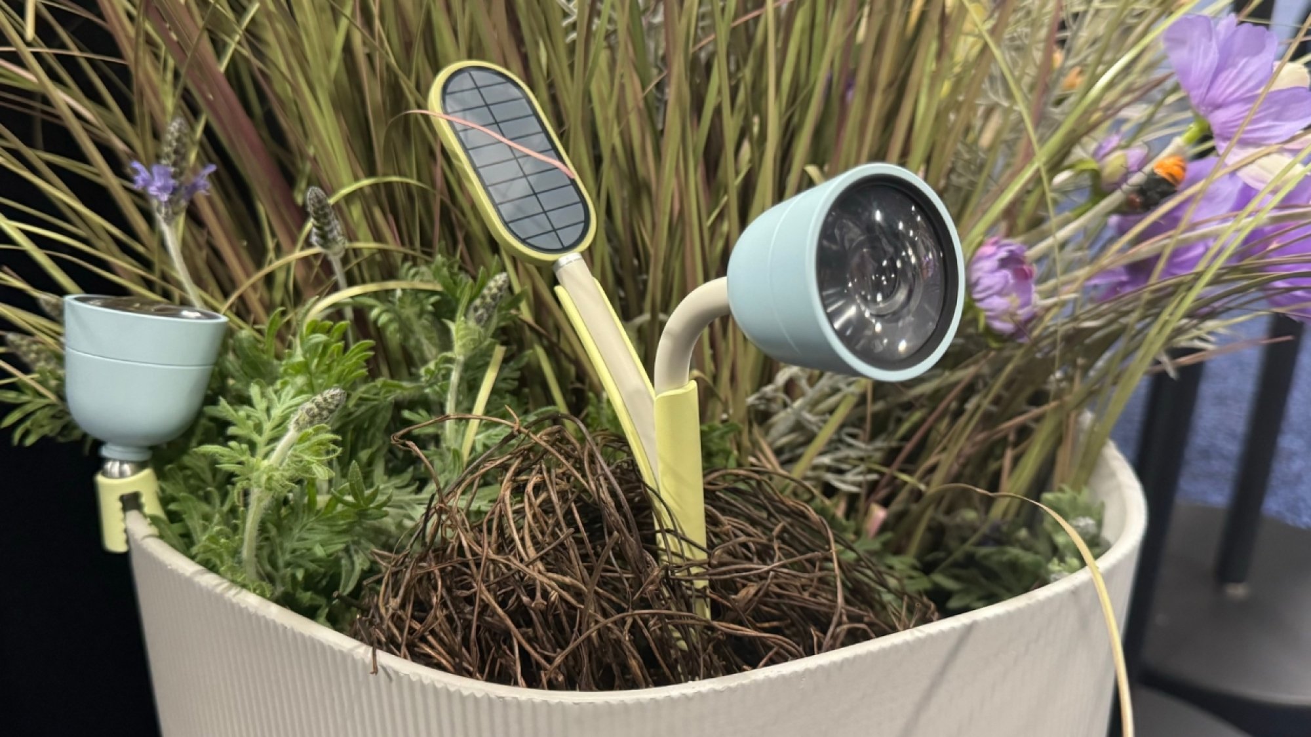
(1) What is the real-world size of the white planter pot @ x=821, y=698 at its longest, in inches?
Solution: From one end to the other, the white planter pot @ x=821, y=698 is roughly 14.6 in.
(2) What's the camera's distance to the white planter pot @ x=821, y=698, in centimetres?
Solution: The depth of the white planter pot @ x=821, y=698 is 42.4 cm.
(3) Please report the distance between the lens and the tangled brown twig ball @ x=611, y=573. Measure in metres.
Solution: The tangled brown twig ball @ x=611, y=573 has a depth from the camera of 0.476 m.
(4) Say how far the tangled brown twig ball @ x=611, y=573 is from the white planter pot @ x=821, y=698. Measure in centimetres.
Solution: In the real scene, the tangled brown twig ball @ x=611, y=573 and the white planter pot @ x=821, y=698 are separated by 10.1 cm, point to point.
